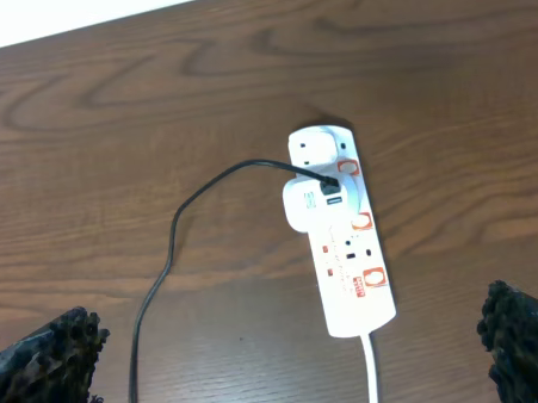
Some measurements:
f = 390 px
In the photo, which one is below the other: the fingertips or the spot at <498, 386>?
The spot at <498, 386> appears below the fingertips in the photo.
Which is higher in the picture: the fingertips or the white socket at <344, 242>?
The white socket at <344, 242> is higher in the picture.
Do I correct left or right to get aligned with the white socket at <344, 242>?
Hmm, right.
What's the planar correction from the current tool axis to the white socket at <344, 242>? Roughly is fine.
Go 7 cm to the right and 13 cm down.
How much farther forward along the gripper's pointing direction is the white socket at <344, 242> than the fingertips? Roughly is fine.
Roughly 25 cm.
